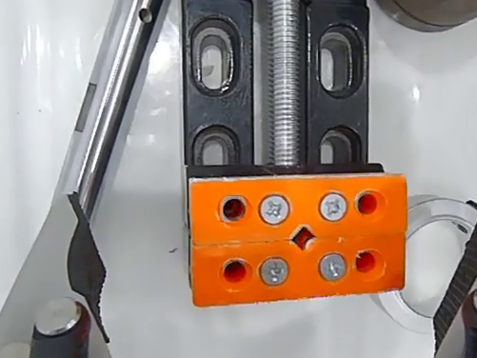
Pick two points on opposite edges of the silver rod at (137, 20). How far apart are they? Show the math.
Physical size ≈ 1.4 cm
Opposite edges: (111, 12), (154, 26)
Size in the image = √((154 − 111)² + (26 − 12)²) = 45 px
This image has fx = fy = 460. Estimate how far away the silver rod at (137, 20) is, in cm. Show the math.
Depth = focal length × physical size / size in the image = 460 × 1.4 / 45 = 14.3 cm
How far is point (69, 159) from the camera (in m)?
0.152
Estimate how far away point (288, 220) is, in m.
0.120
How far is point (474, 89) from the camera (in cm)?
17.5
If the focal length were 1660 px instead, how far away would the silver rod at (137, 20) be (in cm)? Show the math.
Depth = focal length × physical size / size in the image = 1660 × 1.4 / 45 = 51.6 cm
